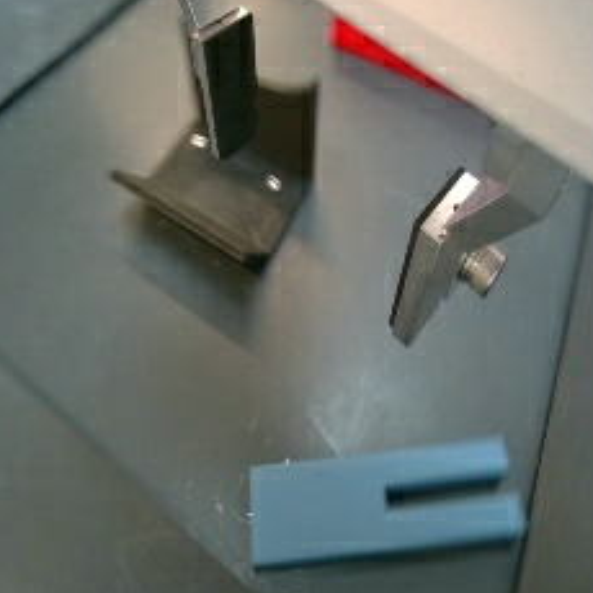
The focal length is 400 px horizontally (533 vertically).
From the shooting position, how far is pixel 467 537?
0.217 m

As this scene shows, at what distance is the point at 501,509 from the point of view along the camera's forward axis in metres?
0.222

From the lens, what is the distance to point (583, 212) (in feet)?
1.092

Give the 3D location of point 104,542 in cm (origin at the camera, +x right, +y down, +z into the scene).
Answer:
(-9.5, 9.1, 19.6)

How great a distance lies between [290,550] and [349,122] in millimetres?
282

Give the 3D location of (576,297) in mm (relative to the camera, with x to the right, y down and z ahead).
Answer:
(201, 1, 287)

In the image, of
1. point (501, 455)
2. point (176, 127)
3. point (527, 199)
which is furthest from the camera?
point (176, 127)

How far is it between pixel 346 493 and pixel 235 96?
0.542 ft

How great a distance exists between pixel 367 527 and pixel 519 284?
0.184 metres

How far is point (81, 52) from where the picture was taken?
1.370ft

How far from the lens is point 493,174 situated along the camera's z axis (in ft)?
0.300

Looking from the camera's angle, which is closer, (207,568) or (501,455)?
(207,568)

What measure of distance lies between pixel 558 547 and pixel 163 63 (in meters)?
0.440

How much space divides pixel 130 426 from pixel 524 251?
0.305 m

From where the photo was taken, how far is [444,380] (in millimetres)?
270

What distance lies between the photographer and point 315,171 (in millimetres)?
349

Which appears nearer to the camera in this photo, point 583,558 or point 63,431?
point 583,558

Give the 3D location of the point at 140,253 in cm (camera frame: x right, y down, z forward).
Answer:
(-12.1, -2.5, 31.1)

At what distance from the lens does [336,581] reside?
22.0 cm

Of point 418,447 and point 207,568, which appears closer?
point 207,568

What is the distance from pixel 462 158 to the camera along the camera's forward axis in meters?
0.358

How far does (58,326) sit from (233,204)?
0.474 ft

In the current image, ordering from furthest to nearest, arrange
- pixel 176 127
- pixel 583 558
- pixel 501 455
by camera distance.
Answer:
pixel 176 127
pixel 501 455
pixel 583 558
